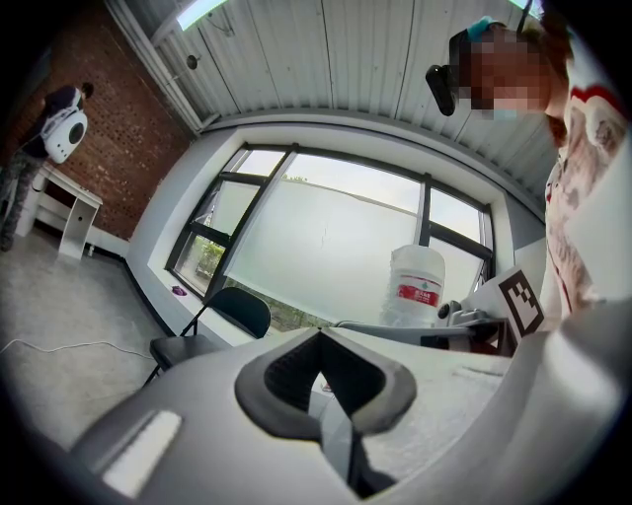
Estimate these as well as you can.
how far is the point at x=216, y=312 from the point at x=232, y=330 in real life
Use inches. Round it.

13 inches

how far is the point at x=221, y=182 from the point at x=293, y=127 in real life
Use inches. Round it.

48 inches

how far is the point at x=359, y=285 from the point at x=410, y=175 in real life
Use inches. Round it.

53 inches

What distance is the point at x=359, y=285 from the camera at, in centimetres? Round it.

120 centimetres

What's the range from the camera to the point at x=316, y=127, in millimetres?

1364 millimetres

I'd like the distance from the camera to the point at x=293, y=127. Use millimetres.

1429 millimetres

